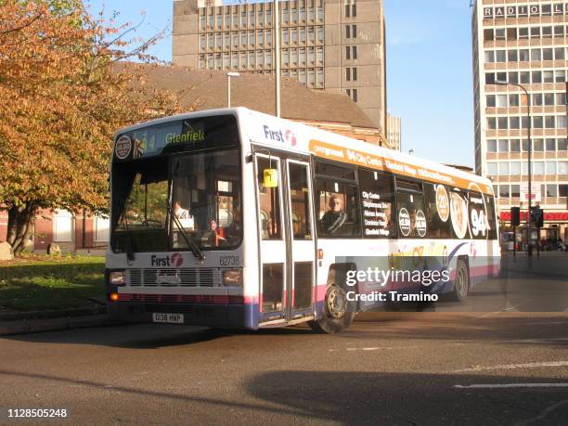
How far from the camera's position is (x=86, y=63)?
2256 centimetres

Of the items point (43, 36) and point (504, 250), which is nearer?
point (43, 36)

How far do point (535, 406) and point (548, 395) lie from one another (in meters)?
0.45

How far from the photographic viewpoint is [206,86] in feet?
231

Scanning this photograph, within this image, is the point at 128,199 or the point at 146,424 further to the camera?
the point at 128,199

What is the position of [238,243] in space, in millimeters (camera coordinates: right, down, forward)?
(-558, 372, 8422)

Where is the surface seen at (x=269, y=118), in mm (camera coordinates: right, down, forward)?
(-192, -1266, 9273)

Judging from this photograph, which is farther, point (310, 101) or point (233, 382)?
point (310, 101)

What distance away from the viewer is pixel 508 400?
5973mm

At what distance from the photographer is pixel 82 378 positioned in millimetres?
7246

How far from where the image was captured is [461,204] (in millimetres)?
15305

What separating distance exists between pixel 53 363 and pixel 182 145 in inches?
124

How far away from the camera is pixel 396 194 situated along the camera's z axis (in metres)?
12.3

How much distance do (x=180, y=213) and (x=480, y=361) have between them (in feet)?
13.2

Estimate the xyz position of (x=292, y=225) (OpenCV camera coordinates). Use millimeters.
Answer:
(118, 161, 9258)

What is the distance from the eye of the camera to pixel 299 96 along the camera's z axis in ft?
248

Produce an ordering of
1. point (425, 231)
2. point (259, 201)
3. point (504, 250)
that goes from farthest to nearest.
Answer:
point (504, 250)
point (425, 231)
point (259, 201)

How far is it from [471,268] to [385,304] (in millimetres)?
4708

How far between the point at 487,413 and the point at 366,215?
5.79 meters

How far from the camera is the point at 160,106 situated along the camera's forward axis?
25375 millimetres

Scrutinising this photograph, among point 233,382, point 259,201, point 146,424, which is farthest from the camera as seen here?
point 259,201

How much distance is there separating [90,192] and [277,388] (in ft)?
52.4

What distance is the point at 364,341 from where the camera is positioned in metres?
9.63
